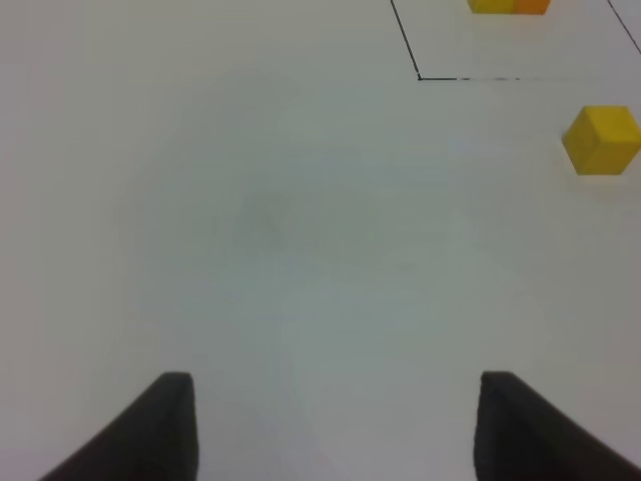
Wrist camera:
Can you tell if the spot at (382, 282) is closer to the camera than the spot at (321, 416)? (Y/N)

N

Tell me by how much the spot at (595, 178) is farther from the camera than the spot at (47, 233). Use inches.

around 3.2 inches

How far does the spot at (359, 321) lie from the point of view of this shot, in inches?

around 15.3 inches

Can you measure the spot at (47, 233) to the spot at (315, 138), in inches?

around 8.0 inches

What is the depth value of the spot at (315, 138), in inches?

around 18.6 inches

depth of the spot at (393, 355)
Use inches.

around 14.9 inches

